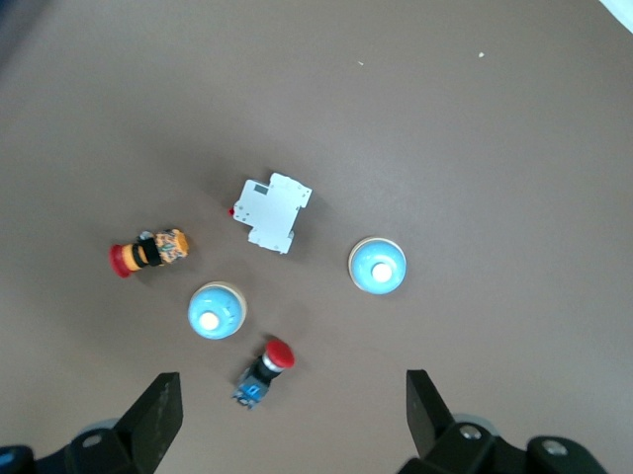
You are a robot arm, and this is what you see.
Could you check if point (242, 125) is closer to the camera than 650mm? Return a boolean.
true
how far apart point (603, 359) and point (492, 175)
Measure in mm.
267mm
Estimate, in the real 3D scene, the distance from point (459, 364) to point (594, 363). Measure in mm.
164mm
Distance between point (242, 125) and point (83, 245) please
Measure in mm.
231mm
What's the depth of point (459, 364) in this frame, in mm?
460mm
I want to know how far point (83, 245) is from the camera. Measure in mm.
439mm
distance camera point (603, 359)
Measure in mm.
457mm
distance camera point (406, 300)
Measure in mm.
448mm
